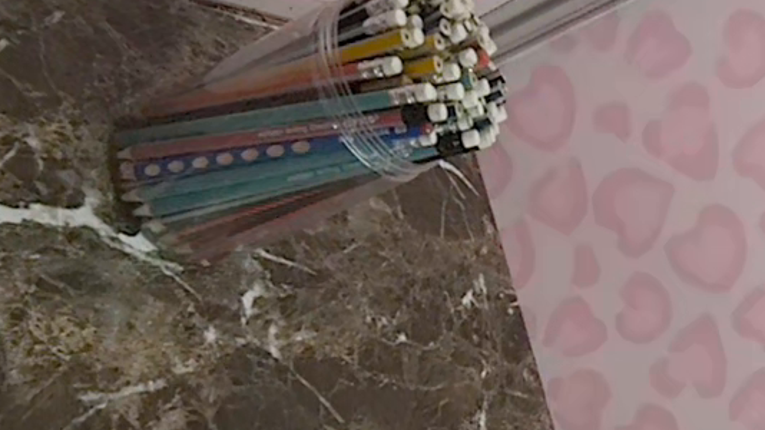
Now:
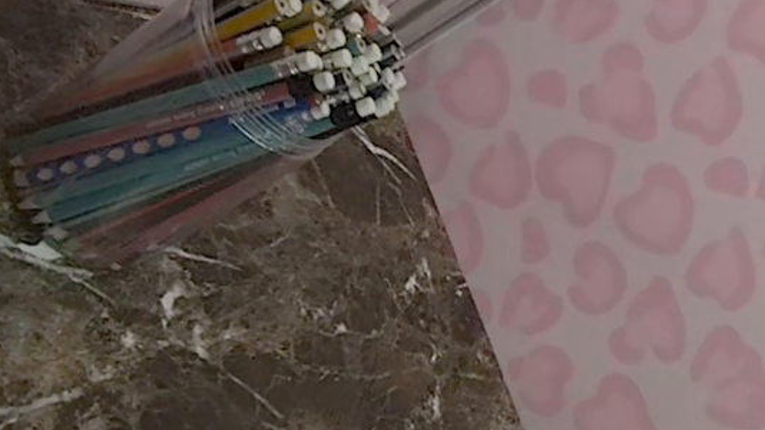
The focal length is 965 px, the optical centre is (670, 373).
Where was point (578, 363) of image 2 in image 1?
[617, 389]
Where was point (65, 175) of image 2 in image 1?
[171, 173]
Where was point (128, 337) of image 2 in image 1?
[210, 332]
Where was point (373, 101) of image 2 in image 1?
[477, 133]
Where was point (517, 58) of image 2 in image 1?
[586, 86]
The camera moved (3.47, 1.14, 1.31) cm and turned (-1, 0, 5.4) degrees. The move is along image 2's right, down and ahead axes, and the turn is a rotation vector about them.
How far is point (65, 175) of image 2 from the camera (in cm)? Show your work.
In image 1: (171, 173)
Lens distortion: small, but non-square pixels can throw off triangulation
Estimated depth ~ 45.8 cm
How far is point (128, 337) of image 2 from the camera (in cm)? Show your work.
In image 1: (210, 332)
Lens distortion: small
Corrected for the turn = (210, 332) rotated by (1, 0, -5.4) degrees = (207, 359)
Parallax in x = 207 - 128 = 79 px
Pixels from centre = 207 - 670 = -463 px
Depth = (focal length * move right - pixels from centre * move ahead) / parallax = (965 * 3.47 - (-463) * 1.31) / 79 = (3348.55 - (-606.53)) / 79 = 3955.08 / 79 = 50.1 cm
